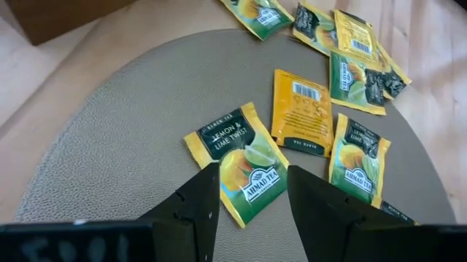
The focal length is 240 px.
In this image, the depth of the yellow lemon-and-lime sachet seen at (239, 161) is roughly 17.8 centimetres.
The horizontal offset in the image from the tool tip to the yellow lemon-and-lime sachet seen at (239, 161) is 0.7 centimetres left.
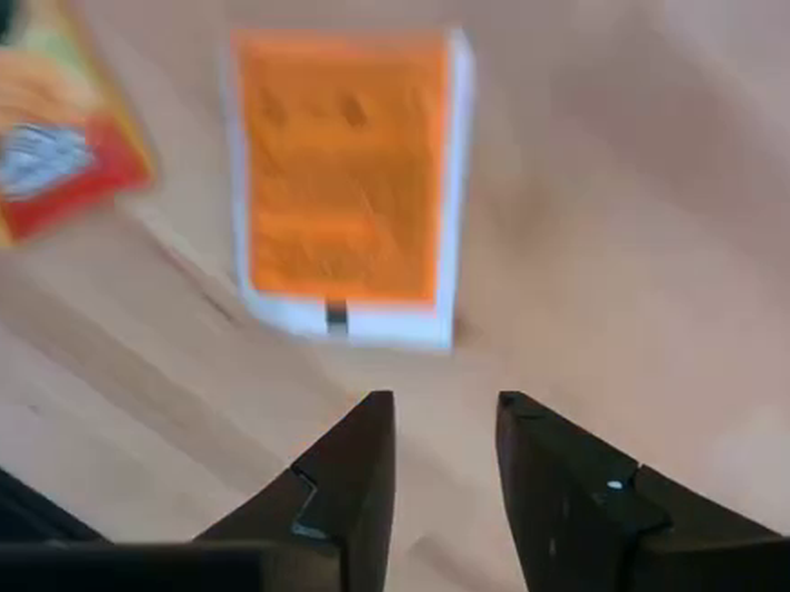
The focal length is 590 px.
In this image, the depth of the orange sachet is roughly 15.9 centimetres.
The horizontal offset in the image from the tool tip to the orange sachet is 2.5 centimetres left.
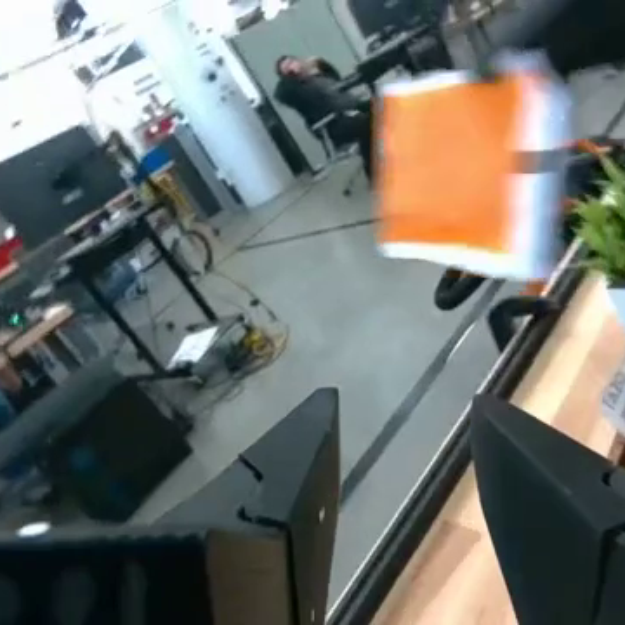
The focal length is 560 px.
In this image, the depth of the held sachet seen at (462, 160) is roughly 19.2 centimetres.
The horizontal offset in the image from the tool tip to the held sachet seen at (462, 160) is 2.4 centimetres right.
